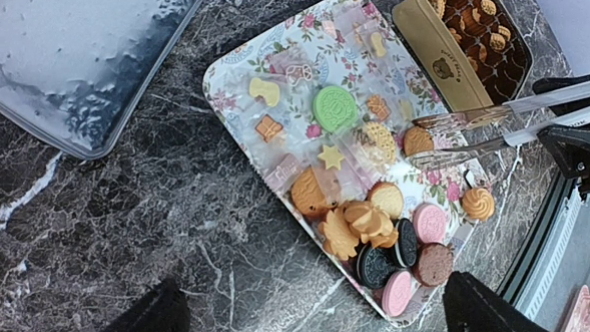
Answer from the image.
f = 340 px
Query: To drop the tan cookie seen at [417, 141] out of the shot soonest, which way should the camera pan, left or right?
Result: left
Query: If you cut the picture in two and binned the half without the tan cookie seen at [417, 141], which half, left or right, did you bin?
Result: left
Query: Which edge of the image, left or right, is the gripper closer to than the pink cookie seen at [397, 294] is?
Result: left
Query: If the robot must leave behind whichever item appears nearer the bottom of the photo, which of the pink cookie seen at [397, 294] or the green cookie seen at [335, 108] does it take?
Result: the green cookie
